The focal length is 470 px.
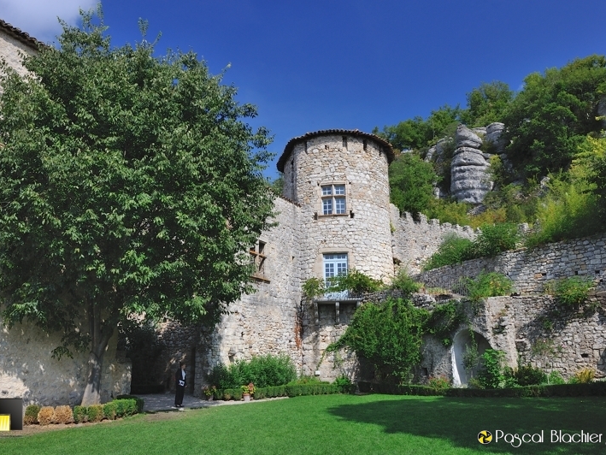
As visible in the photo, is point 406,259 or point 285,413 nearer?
point 285,413

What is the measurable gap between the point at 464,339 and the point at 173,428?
11762 mm

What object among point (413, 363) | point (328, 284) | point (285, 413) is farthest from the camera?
point (328, 284)

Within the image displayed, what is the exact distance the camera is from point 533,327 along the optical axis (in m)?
16.2

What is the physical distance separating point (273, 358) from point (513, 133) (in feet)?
115

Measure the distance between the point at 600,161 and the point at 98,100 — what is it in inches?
695

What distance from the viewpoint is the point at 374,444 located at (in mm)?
7989

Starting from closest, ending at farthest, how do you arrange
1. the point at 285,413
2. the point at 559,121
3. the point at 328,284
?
the point at 285,413 < the point at 328,284 < the point at 559,121

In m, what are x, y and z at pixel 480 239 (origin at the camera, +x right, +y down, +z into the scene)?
(8.61, 0.56, 22.59)

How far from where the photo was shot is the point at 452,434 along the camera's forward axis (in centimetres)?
850

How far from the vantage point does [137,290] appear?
12618 millimetres

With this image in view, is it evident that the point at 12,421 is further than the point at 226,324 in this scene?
No

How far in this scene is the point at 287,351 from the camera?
831 inches

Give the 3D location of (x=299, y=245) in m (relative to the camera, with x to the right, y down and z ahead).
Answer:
(-0.16, 0.86, 22.91)

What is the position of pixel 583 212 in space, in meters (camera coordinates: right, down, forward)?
(11.84, -0.63, 19.63)

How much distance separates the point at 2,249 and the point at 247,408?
26.1 ft

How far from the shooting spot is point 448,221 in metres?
35.8

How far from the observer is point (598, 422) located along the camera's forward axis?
28.3 ft

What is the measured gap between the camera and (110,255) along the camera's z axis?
11717 millimetres

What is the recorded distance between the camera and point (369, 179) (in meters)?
24.0

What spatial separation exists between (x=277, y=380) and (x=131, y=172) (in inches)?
441

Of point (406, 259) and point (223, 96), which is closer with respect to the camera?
point (223, 96)

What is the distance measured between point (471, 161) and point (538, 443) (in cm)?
3808
